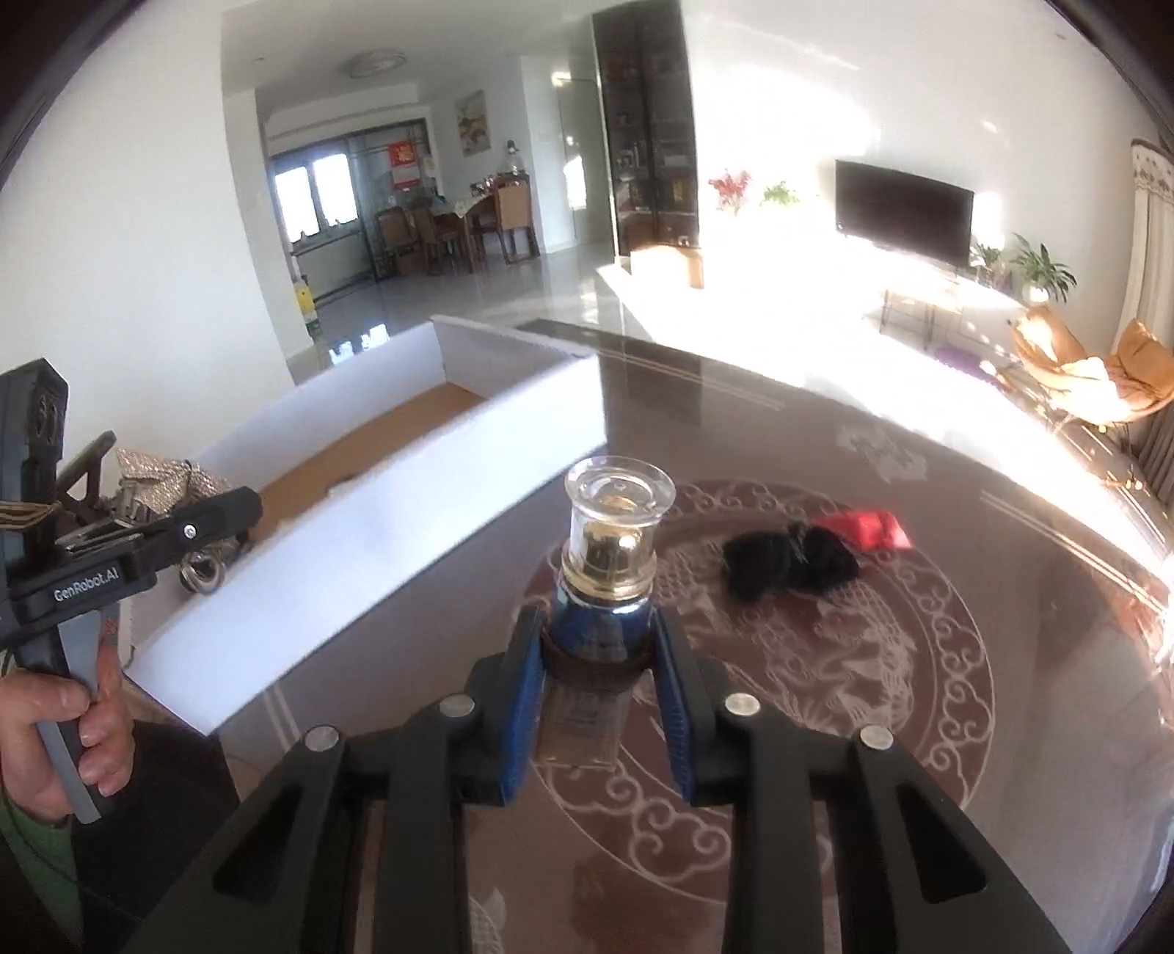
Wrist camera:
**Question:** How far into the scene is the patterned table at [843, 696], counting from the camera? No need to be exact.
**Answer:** 9 inches

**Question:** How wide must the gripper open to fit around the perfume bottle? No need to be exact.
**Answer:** 1 inch

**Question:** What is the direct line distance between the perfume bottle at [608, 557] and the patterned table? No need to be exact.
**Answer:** 9 inches

